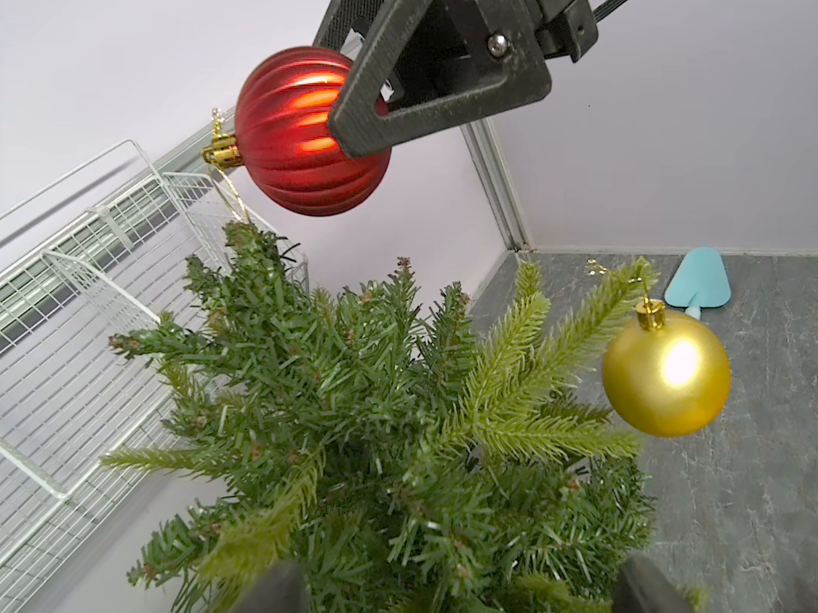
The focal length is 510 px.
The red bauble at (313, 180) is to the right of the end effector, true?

No.

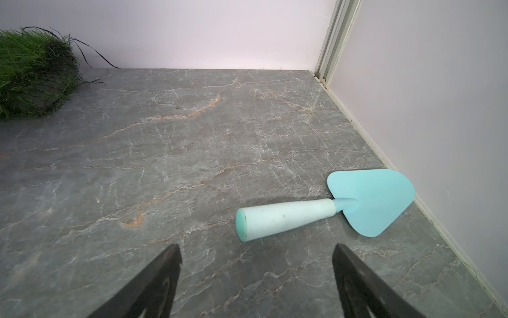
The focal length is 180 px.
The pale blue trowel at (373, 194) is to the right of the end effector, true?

Yes.

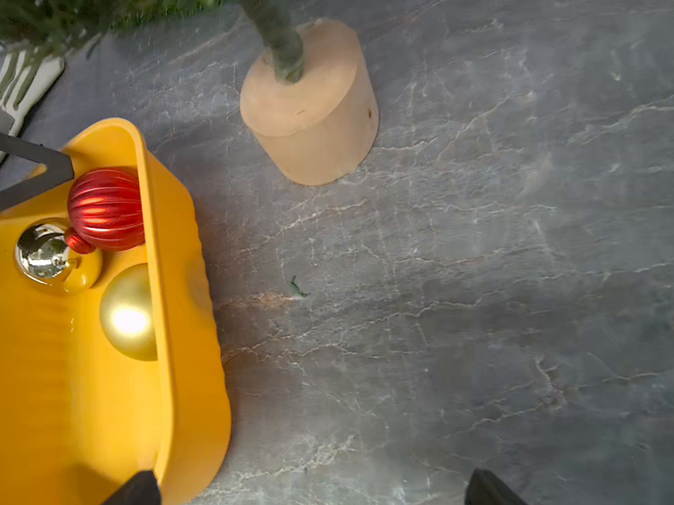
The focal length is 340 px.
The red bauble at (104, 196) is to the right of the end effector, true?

No.

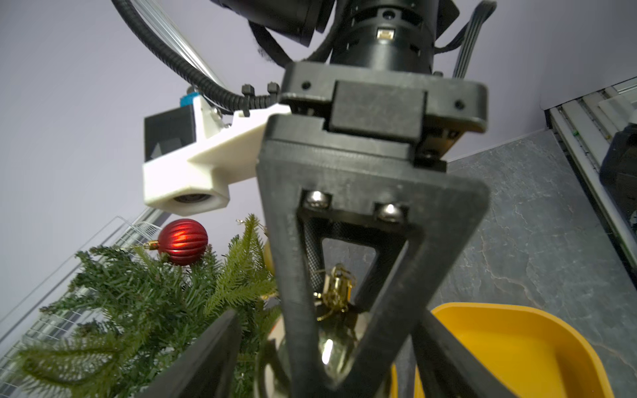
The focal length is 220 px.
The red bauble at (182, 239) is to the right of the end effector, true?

No.

